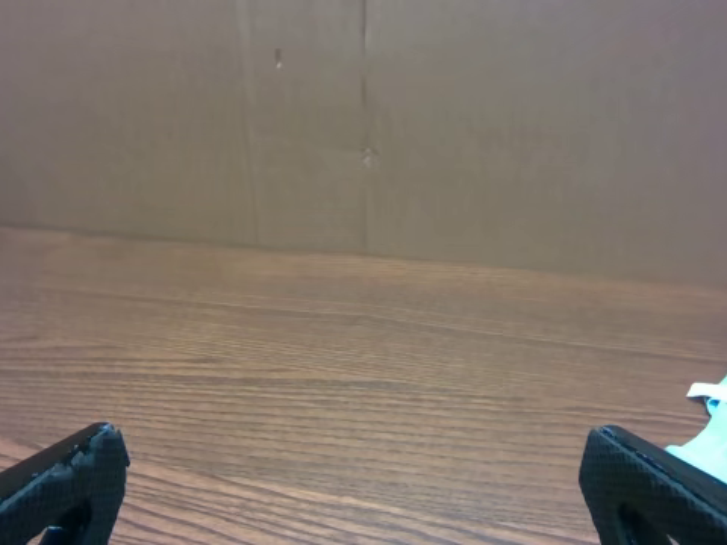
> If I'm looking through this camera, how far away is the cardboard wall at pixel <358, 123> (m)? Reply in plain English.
The cardboard wall at pixel <358, 123> sits about 0.574 m away.
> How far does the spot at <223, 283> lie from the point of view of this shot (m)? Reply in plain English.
Looks like 0.572 m.
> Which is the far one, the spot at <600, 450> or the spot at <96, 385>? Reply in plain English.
Probably the spot at <96, 385>.
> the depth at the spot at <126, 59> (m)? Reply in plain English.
Approximately 0.588 m.
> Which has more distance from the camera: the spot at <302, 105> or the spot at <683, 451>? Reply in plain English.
Looks like the spot at <302, 105>.
